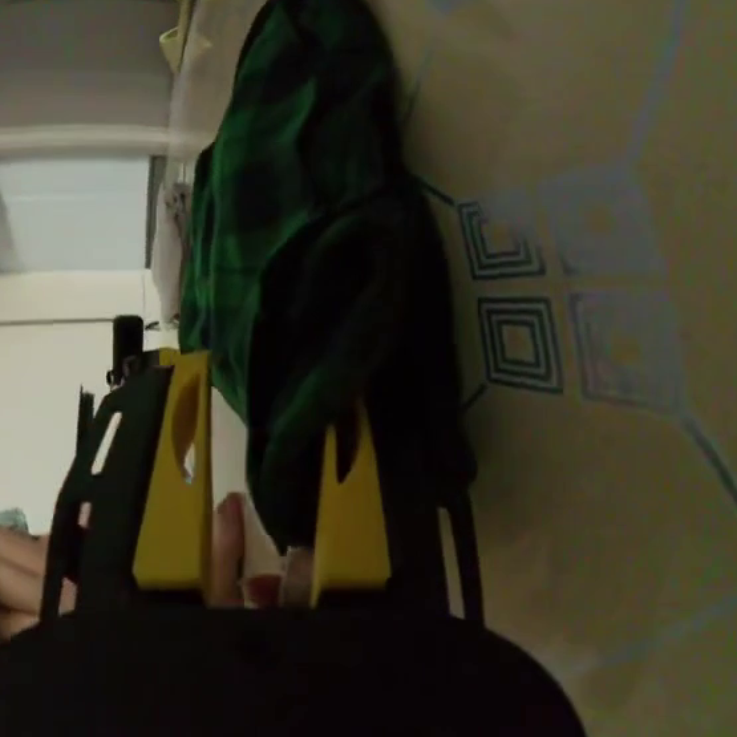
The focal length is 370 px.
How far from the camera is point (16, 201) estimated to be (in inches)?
49.38

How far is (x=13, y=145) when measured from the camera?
1.077 meters

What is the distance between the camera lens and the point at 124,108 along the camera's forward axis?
1480mm

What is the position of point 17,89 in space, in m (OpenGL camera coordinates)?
(-1.754, 1.549, -1.042)

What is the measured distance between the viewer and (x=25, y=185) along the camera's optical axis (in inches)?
48.68

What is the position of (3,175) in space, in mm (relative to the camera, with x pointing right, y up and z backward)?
(-1795, 1021, -1128)

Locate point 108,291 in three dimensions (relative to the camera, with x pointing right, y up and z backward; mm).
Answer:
(-1393, 428, -1668)

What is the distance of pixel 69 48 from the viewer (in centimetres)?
108.1

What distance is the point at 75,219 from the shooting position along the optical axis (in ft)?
4.988

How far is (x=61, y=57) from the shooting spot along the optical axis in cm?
108.7

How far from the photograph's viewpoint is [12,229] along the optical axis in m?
1.328

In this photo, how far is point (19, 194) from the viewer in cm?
124.2
